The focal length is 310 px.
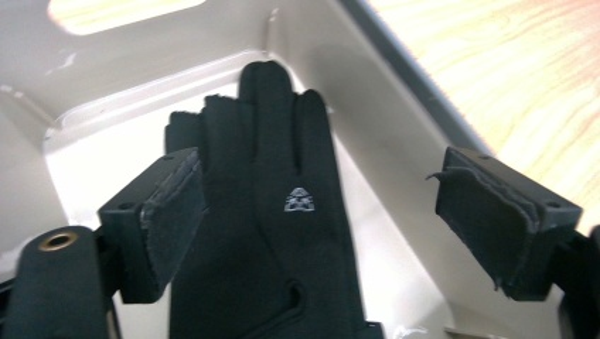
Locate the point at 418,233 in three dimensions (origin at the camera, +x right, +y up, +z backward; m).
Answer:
(0.074, -0.040, -0.193)

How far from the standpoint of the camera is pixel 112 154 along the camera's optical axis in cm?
18.9

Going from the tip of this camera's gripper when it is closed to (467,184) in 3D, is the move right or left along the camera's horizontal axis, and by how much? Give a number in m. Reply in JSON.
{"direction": "right", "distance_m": 0.037}

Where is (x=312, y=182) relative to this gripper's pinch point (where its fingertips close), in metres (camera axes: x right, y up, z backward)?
(-0.002, -0.007, -0.086)

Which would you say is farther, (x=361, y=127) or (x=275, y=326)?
(x=361, y=127)

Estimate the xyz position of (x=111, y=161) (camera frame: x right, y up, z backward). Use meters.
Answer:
(-0.116, 0.005, -0.187)

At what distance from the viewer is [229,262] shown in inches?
6.63

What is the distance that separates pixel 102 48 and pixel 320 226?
162mm

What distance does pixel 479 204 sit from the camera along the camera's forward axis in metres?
0.082

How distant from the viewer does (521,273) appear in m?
0.069

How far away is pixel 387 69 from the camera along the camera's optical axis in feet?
0.539

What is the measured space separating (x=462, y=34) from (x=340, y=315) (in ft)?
0.937

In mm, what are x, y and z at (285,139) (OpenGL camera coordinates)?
(-10, 21, -210)

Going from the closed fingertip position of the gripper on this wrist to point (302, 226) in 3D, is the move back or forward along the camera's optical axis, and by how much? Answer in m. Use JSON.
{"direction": "forward", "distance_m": 0.073}

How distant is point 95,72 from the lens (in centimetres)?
18.2

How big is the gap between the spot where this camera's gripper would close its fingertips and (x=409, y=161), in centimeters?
8.6

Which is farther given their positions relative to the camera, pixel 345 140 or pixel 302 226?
pixel 345 140

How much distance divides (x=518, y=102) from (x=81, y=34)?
0.335 m

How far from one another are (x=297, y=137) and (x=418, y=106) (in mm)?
83

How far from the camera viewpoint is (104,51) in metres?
0.174

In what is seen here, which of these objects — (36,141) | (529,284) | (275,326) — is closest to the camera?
(529,284)

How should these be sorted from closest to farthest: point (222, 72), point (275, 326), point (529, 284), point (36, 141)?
point (529, 284) < point (275, 326) < point (36, 141) < point (222, 72)

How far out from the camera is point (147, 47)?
0.189m

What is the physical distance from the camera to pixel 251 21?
0.724 feet

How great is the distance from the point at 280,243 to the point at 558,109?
28.9 centimetres

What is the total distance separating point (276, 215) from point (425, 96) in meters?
0.105

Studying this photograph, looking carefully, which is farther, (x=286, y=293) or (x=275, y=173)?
(x=275, y=173)
